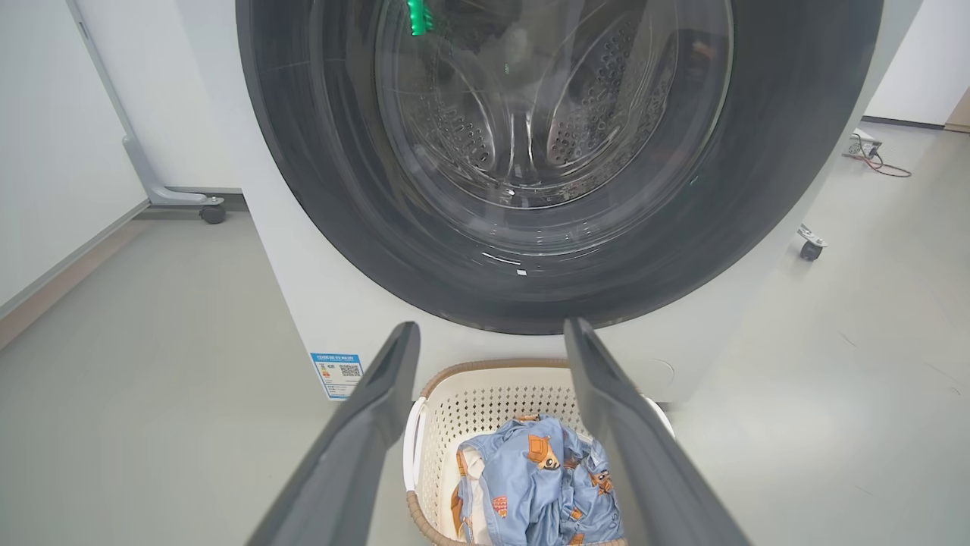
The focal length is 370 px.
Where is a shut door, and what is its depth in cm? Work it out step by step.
Position in the image: (304, 152)
Opposite edges: (278, 167), (818, 167)
Apparent span = 818 − 278 = 540 px
Physical span ≈ 46.5 cm
Depth = focal length × physical span ÷ apparent span = 370 × 46.5 ÷ 540 = 31.9 cm
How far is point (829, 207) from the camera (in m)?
1.281
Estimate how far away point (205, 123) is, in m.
0.859
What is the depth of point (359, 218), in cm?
35.5
